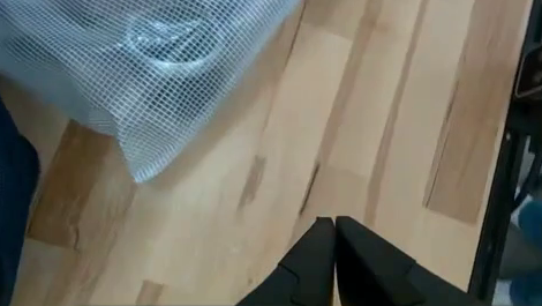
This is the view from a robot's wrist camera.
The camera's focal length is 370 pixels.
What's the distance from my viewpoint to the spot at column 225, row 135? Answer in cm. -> roughly 28.4 centimetres
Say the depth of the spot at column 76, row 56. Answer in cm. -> roughly 24.5 centimetres
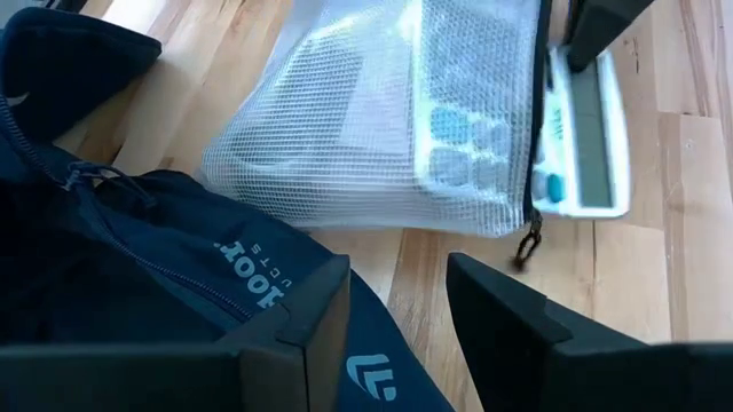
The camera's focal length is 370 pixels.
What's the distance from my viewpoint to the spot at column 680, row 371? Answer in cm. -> roughly 3.7 centimetres
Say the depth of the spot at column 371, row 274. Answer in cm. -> roughly 26.1 centimetres
